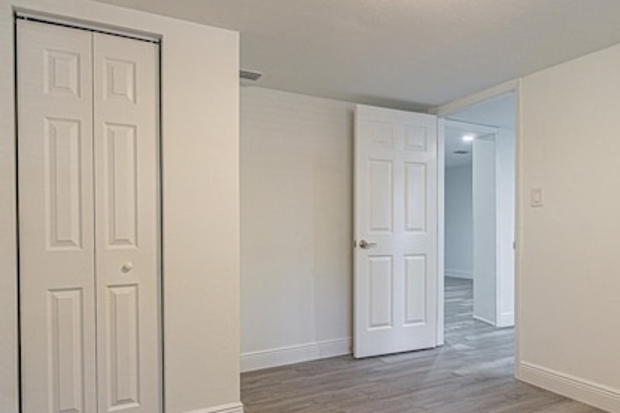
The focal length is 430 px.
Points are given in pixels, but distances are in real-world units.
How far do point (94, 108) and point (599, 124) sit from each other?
2.79m

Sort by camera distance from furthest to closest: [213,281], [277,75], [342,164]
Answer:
[342,164] > [277,75] > [213,281]

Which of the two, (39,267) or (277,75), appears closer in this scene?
(39,267)

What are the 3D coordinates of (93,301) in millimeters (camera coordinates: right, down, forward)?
(-1021, 453, 2004)

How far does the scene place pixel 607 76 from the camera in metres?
2.59

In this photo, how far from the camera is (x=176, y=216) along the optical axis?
218 cm

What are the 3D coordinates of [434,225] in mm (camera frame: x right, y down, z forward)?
(1104, 182, 3827)

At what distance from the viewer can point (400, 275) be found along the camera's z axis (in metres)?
3.65

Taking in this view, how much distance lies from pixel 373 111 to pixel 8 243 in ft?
8.81

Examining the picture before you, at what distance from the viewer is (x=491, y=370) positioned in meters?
3.20

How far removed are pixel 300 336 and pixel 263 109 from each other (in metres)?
1.81

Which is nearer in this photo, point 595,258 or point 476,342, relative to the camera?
point 595,258

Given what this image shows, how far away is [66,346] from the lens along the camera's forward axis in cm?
194

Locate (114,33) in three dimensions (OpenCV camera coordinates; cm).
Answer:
(-94, -82, 214)

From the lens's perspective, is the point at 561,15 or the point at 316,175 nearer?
the point at 561,15

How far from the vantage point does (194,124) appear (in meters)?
2.24

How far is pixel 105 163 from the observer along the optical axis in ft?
6.80

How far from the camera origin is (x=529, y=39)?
2470 mm

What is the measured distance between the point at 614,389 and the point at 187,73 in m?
2.97

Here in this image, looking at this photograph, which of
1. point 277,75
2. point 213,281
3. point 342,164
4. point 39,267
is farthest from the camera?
point 342,164

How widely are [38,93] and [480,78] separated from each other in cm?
272

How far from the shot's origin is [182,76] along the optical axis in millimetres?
2236

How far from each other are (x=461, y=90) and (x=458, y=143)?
3161 millimetres
